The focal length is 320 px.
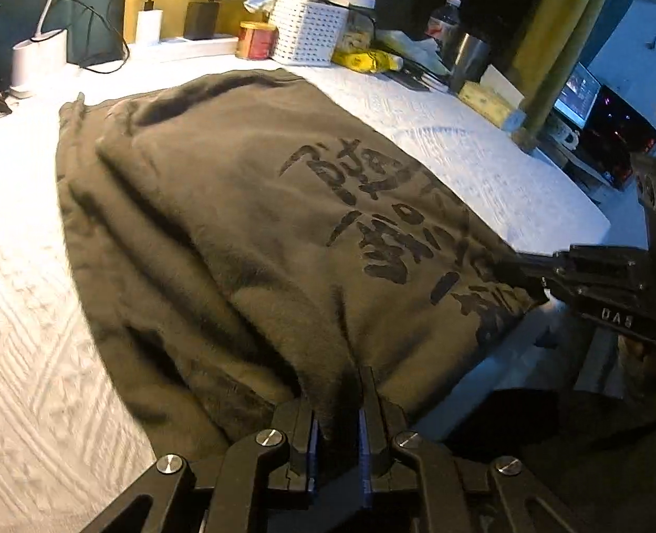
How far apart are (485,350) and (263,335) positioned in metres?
0.114

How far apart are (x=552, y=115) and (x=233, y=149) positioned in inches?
48.86

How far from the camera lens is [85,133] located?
184 millimetres

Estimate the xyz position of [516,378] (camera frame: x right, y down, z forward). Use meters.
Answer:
(0.123, 0.071, 0.176)

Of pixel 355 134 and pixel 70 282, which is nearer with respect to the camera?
pixel 70 282

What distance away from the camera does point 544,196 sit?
398 millimetres

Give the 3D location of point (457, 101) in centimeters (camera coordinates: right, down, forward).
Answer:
(26.6, -35.3, 57.8)

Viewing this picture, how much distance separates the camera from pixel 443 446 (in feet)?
0.229

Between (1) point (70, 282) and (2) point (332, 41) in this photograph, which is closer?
(1) point (70, 282)

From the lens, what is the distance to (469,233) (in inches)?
8.61

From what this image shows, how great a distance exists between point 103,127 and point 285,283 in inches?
7.95

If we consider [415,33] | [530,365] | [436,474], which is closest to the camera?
[436,474]

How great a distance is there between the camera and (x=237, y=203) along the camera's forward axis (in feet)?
0.553

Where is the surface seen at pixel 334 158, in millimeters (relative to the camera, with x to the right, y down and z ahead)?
(5, -81, 233)

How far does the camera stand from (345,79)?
1.499 feet

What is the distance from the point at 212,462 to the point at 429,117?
0.501m

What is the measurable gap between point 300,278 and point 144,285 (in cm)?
7.6

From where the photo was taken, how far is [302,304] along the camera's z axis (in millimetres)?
131

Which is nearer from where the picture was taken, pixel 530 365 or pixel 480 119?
pixel 530 365

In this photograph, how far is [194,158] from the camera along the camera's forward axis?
7.36 inches

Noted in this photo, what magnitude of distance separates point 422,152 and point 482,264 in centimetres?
19.2

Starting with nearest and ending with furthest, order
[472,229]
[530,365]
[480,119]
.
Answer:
1. [530,365]
2. [472,229]
3. [480,119]

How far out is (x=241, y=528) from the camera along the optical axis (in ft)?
0.146
